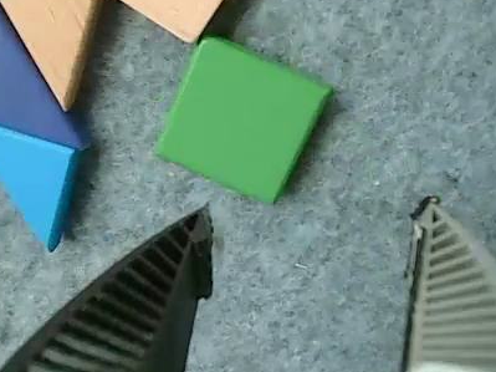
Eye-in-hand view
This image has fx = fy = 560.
(1) How far into the scene is the green square, counting from the camera?
Solution: About 142 mm.
(2) how far between the green square at 244,117 and the wood-coloured triangle at 39,11
Solution: About 57 mm.
(3) Let me know the depth of the light blue triangle at 32,173.
Solution: About 153 mm.
(4) Estimate the green square's real width, not how big it looks in the image.
Solution: About 35 mm.
